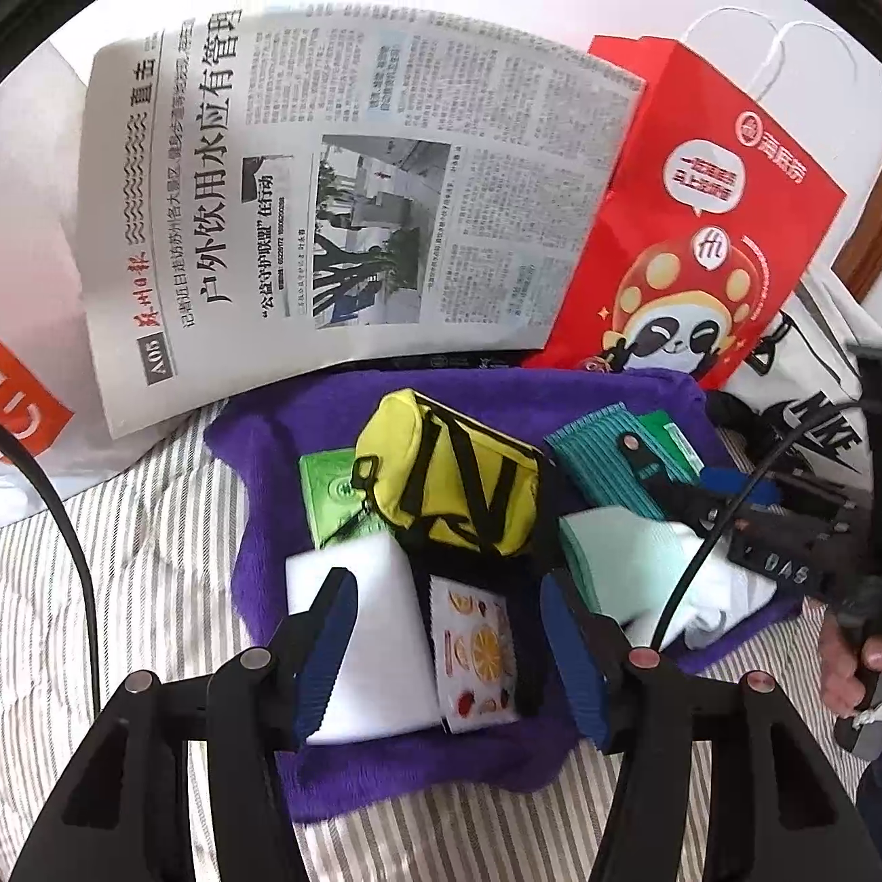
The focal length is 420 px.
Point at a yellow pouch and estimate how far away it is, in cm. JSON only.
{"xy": [448, 467], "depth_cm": 20.7}
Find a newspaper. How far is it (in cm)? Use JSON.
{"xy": [334, 203], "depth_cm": 16.2}
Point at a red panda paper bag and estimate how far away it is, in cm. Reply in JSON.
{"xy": [693, 230], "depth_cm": 20.8}
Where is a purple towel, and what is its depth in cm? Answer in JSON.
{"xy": [428, 759], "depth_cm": 13.4}
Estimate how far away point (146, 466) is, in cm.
21.0
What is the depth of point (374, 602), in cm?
15.6
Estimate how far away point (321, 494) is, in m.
0.19
